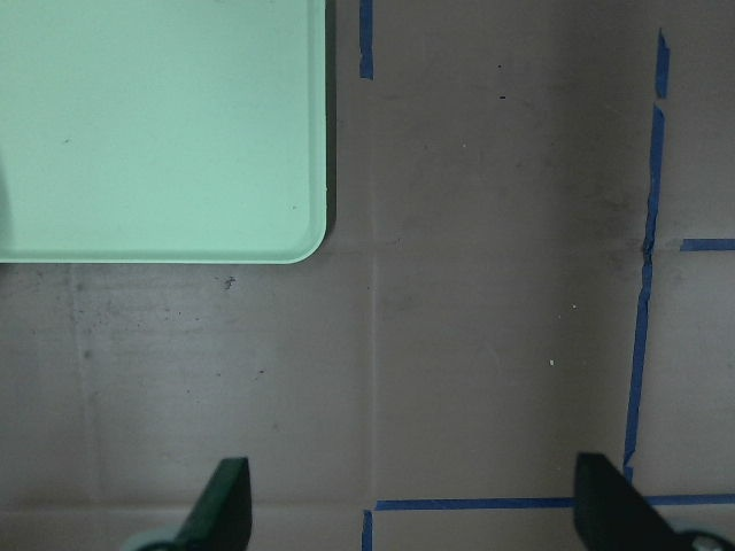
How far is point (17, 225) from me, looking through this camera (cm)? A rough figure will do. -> Roughly 43 cm.
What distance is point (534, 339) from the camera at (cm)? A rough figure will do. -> About 46 cm.
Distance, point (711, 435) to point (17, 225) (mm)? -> I'd say 630 mm.
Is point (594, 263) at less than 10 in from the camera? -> No
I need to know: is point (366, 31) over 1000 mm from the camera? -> No
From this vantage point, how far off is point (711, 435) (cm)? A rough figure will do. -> The depth is 49 cm.
